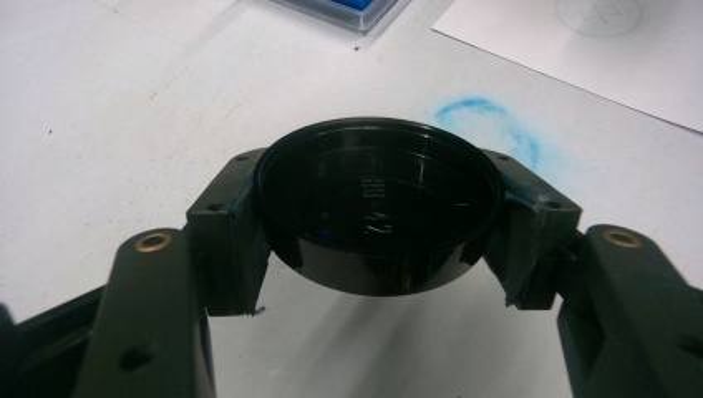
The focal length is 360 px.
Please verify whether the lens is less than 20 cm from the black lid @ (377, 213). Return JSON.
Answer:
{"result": true}
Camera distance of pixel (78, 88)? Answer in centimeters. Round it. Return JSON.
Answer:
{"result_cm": 20}
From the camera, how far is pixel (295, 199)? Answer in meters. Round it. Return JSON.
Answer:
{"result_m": 0.10}
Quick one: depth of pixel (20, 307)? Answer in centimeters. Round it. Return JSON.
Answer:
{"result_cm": 14}
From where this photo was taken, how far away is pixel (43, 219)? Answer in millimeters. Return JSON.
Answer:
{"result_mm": 163}
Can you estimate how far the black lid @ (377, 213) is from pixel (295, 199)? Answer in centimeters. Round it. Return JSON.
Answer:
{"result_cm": 2}
